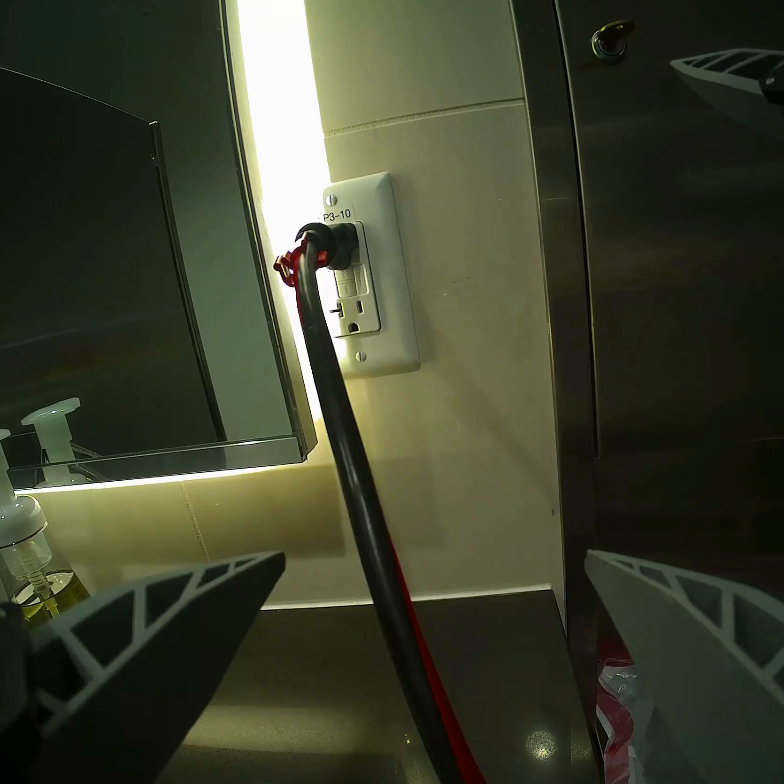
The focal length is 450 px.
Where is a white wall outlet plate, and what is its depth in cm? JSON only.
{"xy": [365, 298], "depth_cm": 28.1}
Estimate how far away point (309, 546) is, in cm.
35.0
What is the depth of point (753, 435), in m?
0.301
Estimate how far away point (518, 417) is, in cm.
30.7
